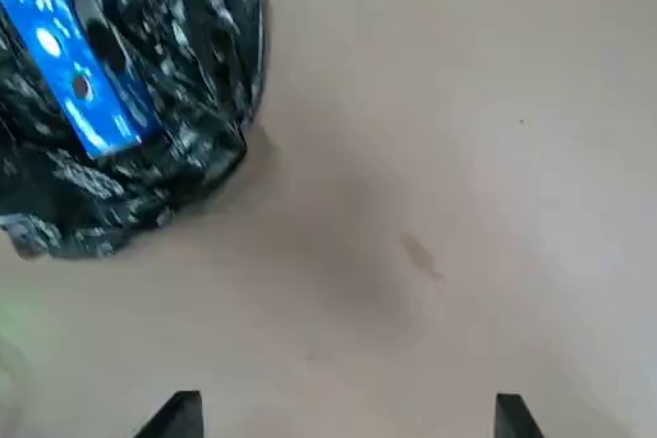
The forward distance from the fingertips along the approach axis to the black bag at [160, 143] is 36.6 cm.
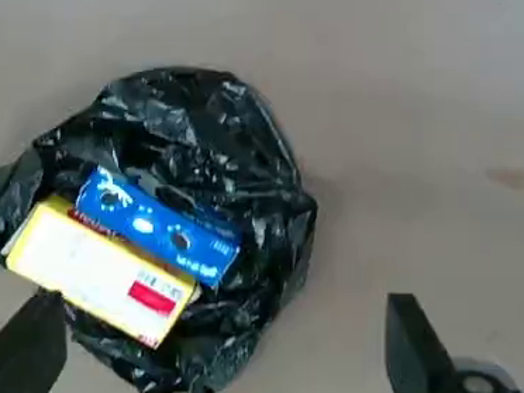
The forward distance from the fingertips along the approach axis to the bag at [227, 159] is 36.9 cm.
